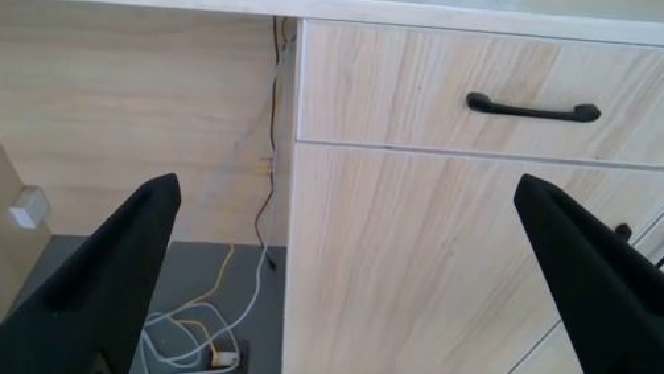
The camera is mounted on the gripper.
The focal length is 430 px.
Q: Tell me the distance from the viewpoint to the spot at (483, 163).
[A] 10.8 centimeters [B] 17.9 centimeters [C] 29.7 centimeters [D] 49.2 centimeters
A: [D]
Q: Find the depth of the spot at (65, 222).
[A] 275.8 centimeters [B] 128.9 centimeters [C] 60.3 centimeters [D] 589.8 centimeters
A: [B]
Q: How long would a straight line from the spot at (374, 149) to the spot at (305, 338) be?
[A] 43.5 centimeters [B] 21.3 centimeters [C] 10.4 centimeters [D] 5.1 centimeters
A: [A]
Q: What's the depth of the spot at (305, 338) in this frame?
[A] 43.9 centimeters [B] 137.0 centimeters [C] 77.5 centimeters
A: [C]
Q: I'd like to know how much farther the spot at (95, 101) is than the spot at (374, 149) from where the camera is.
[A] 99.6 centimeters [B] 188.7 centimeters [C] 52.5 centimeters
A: [C]
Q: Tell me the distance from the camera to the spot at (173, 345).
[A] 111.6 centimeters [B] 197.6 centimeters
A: [A]
